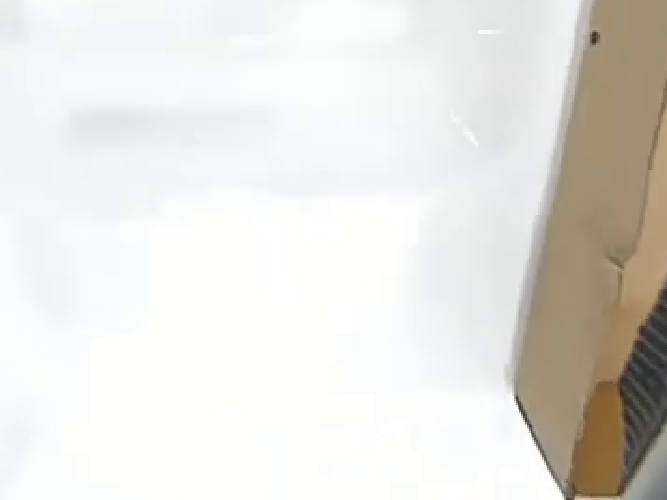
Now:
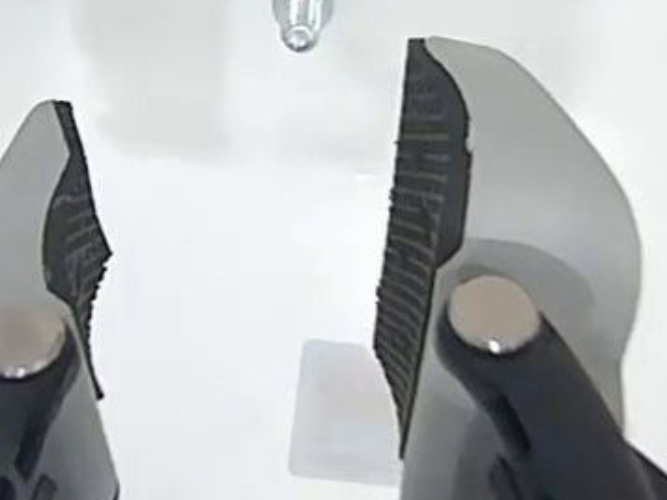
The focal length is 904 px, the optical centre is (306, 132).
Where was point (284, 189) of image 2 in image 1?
[67, 59]
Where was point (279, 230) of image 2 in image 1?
[66, 93]
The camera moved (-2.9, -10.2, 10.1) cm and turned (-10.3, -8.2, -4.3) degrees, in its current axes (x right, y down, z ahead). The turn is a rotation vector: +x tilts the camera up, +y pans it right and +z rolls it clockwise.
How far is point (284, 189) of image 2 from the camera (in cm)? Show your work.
Match in image 1: (67, 59)
Lens distortion: small
Without the rotation = (67, 59) rotated by (10.3, 8.2, 4.3) degrees = (208, -118)
Parallax in y = -118 - 189 = -307 px
Pixels from centre = -118 - 132 = -250 px
Depth = (focal length * move down - pixels from centre * move ahead) / parallax = (904 * (-10.2) - (-250) * 10.1) / (-307) = (-9220.8 - (-2525)) / (-307) = -6695.8 / (-307) = 21.8 cm
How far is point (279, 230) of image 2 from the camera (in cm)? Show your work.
Match in image 1: (66, 93)
Lens distortion: small
Without the rotation = (66, 93) rotated by (10.3, 8.2, 4.3) degrees = (206, -83)
Parallax in y = -83 - 230 = -313 px
Pixels from centre = -83 - 132 = -215 px
Depth = (focal length * move down - pixels from centre * move ahead) / parallax = (904 * (-10.2) - (-215) * 10.1) / (-313) = (-9220.8 - (-2171.5)) / (-313) = -7049.3 / (-313) = 22.5 cm
